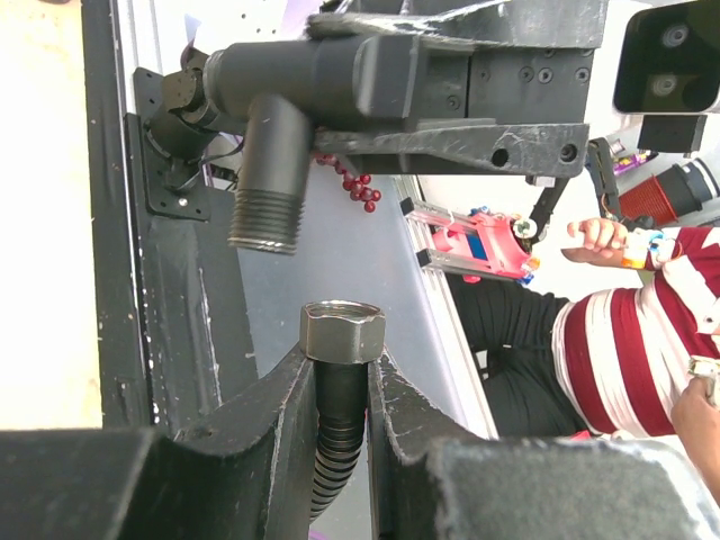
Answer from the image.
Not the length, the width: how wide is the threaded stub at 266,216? 1.8 cm
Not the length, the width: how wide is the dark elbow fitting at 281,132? 1.8 cm
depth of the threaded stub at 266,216 11.5 cm
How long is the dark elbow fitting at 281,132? 4.2 cm
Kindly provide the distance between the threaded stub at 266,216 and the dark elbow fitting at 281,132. 2.4 cm
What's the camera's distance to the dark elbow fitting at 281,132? 11.8 cm
